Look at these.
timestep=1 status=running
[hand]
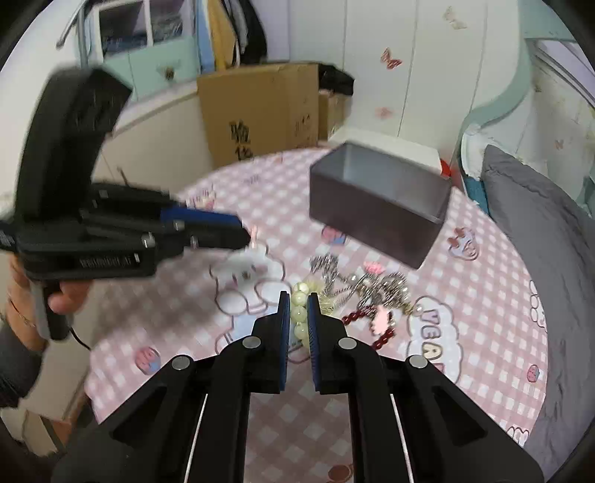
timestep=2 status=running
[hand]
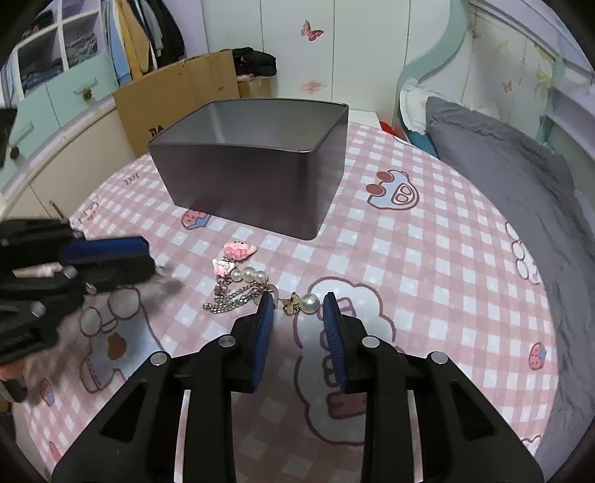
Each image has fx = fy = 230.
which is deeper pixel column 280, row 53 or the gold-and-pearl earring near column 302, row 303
Looks like pixel column 280, row 53.

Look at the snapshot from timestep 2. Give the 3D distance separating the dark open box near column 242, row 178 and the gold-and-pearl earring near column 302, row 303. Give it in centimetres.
Around 8.2 centimeters, point to point.

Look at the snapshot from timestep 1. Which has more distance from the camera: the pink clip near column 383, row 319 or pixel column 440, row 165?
It would be pixel column 440, row 165.

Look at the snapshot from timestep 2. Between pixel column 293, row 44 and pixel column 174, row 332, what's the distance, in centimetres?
Around 138.0 centimeters, point to point.

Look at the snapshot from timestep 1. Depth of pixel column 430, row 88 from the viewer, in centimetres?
Somewhere near 90.6 centimeters.

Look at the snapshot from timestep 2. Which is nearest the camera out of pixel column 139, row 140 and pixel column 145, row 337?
Should be pixel column 145, row 337.

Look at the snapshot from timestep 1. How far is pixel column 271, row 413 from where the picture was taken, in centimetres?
13.4 centimeters from the camera.

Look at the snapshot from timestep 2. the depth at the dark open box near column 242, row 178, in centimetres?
The dark open box near column 242, row 178 sits about 13.5 centimeters away.

